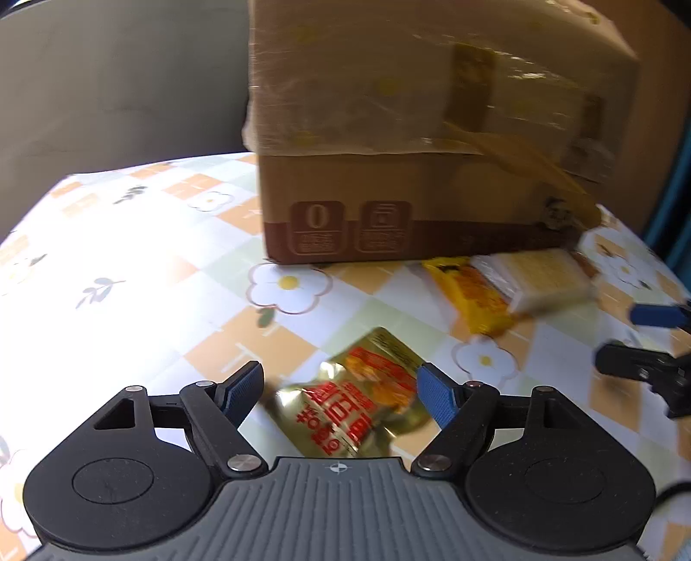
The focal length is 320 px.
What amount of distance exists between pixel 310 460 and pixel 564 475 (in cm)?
5.5

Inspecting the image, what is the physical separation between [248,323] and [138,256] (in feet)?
0.41

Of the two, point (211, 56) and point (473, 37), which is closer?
point (473, 37)

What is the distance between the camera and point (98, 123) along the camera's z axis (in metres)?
0.69

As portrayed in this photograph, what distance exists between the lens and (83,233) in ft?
0.80

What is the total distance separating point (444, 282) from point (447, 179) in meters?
0.07

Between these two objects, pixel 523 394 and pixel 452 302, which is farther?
pixel 452 302

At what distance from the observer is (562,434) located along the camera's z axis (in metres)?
0.06

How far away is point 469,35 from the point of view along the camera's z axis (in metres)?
0.12

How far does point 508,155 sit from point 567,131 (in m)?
0.07

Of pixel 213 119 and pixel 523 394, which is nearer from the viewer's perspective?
pixel 523 394

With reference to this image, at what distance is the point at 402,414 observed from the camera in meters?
0.15

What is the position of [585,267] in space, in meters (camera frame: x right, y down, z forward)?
(0.218, -0.022, 0.231)

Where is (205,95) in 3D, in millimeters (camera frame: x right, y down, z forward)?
(-549, -782, 1027)

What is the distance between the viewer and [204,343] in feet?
0.57

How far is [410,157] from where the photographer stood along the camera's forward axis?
17.8cm

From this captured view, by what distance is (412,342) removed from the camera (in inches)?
7.31

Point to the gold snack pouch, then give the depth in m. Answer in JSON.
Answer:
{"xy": [358, 406], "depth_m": 0.151}
